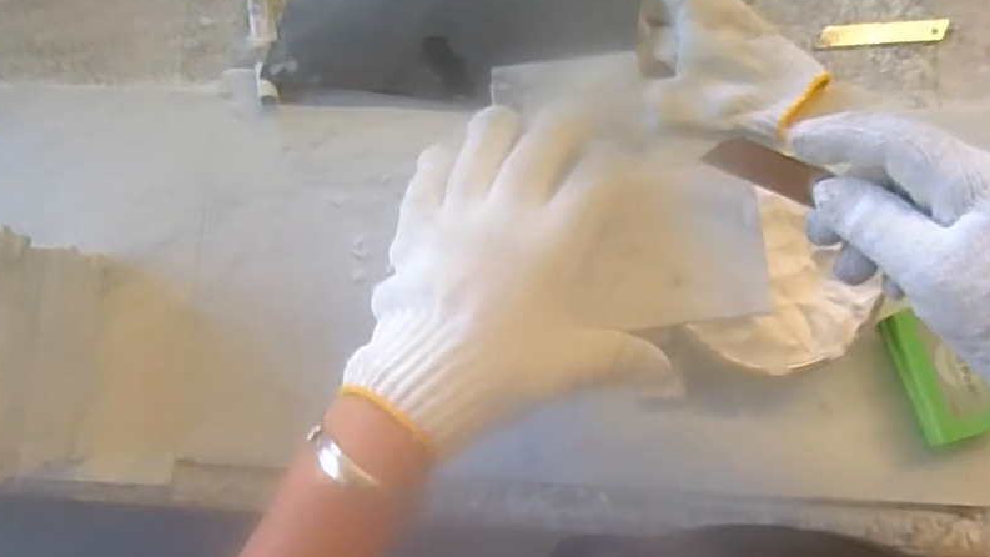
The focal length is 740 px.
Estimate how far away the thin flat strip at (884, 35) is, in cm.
58.5
